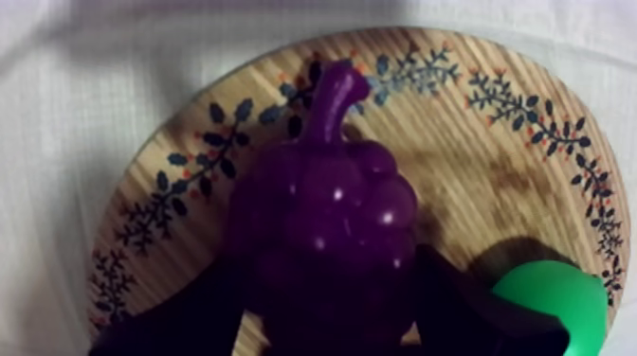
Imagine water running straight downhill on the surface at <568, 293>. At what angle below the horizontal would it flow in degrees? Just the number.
57
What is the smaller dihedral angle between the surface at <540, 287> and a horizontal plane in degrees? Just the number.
80
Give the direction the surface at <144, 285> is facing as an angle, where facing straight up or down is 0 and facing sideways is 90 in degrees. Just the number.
4
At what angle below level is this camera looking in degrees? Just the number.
77
